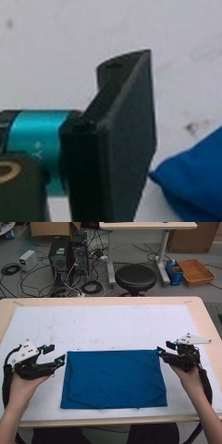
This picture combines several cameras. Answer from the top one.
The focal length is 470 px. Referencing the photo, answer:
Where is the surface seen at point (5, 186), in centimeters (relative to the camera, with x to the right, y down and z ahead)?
(-1.4, 1.1, 7.3)

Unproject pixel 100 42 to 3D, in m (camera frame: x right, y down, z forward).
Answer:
(-0.006, -0.043, 0.302)

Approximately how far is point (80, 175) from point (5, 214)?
0.053ft

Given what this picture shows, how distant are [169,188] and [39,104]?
98 mm

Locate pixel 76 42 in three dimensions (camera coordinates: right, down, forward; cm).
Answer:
(-2.0, -4.4, 30.6)

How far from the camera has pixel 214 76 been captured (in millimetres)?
263

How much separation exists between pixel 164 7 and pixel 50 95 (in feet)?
0.34

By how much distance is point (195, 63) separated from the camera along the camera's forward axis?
10.78 inches

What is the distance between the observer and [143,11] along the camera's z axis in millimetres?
320

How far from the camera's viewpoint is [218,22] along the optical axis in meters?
0.30

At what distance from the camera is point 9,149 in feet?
0.29

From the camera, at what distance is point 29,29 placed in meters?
0.32

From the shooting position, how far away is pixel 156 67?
0.28 metres

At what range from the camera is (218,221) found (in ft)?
0.63

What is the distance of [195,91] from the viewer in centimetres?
25.7
